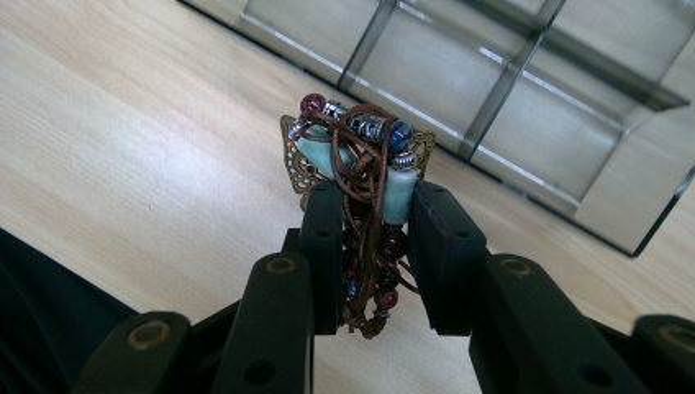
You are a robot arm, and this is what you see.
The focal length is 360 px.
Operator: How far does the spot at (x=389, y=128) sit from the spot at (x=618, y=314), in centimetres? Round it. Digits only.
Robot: 15
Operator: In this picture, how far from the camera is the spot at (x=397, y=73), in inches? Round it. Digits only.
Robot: 6
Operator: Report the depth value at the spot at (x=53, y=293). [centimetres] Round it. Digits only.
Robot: 23
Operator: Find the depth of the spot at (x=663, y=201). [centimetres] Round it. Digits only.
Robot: 16
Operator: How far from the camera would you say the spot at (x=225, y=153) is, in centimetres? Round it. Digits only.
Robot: 17
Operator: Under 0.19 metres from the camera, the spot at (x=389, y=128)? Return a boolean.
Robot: True
